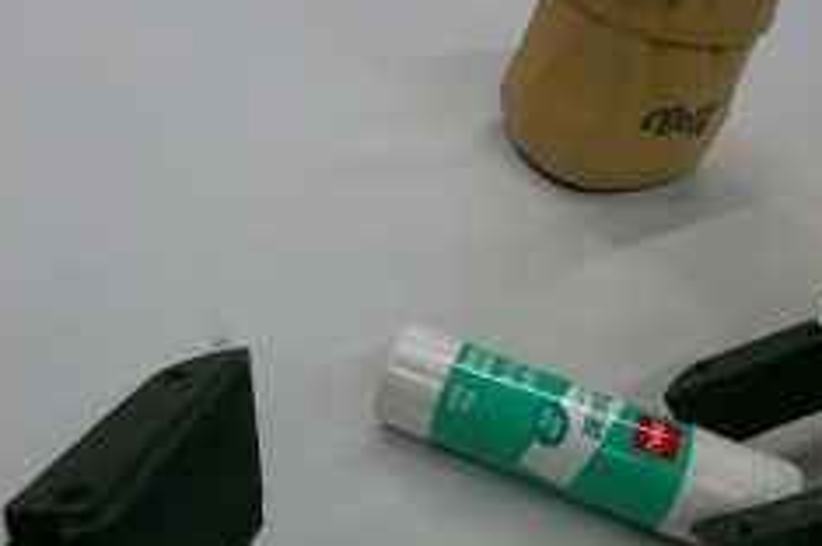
If the white cap at (428, 348) started tipping sideways toward the tan pouch, which side of the white cap at (428, 348), left or right as the camera sees it, would need a brace? right
If a tool sweeps the white cap at (428, 348) rightward in the camera image, does the white cap at (428, 348) get closer to the tan pouch? yes
